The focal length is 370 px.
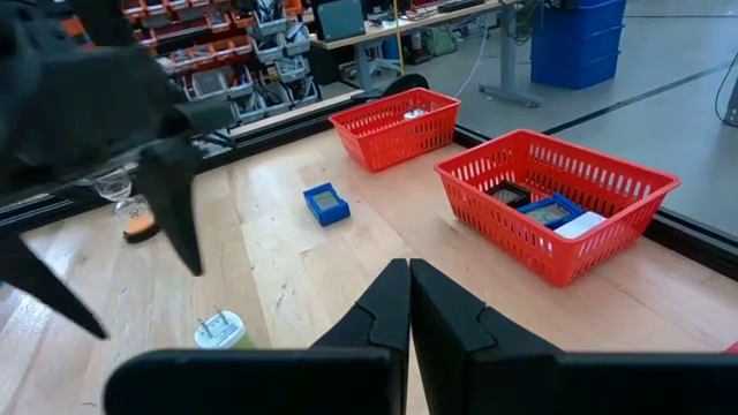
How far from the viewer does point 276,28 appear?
191.7 centimetres

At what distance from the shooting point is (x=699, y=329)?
0.755ft

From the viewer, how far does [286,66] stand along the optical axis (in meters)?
2.024

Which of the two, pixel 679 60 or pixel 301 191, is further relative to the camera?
pixel 679 60

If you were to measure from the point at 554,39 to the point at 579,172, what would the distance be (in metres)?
2.928

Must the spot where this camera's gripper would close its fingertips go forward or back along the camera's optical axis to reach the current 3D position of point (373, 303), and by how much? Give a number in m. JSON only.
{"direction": "back", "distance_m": 0.035}

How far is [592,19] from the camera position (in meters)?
2.507

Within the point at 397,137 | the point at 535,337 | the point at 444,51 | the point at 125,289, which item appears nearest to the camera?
the point at 535,337

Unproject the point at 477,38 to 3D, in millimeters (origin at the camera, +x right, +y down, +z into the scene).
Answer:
(1196, -1920, 4198)

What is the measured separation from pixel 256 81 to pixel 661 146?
2.230m

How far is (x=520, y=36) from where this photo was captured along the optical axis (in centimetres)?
282.7

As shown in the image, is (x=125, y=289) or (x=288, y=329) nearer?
(x=288, y=329)

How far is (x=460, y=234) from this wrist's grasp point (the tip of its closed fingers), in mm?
252

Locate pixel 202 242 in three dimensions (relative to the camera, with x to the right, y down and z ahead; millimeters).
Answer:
(-192, 38, 424)

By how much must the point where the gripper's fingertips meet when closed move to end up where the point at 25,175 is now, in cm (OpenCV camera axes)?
(-16.7, -3.3, 5.8)

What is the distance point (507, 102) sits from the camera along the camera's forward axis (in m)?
2.824

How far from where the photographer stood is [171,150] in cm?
22.7

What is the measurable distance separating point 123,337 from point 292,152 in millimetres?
358

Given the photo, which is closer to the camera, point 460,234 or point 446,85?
point 460,234

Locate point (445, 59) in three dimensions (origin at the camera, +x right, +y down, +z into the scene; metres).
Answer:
(0.788, -1.597, 3.984)

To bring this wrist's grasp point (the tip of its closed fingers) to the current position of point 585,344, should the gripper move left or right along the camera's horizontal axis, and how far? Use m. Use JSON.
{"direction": "right", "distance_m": 0.125}

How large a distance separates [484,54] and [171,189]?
164.02 inches

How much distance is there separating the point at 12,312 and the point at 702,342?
587 mm

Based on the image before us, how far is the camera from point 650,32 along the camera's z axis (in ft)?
11.902

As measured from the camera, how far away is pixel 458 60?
3.848 m

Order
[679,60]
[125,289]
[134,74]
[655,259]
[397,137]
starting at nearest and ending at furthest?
[134,74] → [655,259] → [125,289] → [397,137] → [679,60]

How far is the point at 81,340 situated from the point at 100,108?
0.896ft
